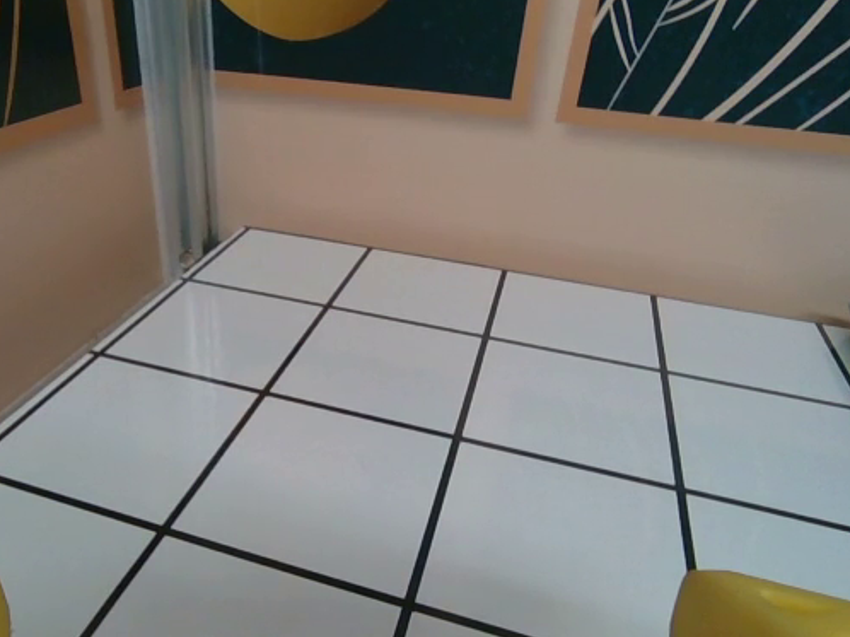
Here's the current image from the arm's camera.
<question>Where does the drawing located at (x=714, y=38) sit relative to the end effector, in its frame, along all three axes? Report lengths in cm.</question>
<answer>right 22.1 centimeters, up 6.6 centimeters, forward 36.5 centimeters</answer>
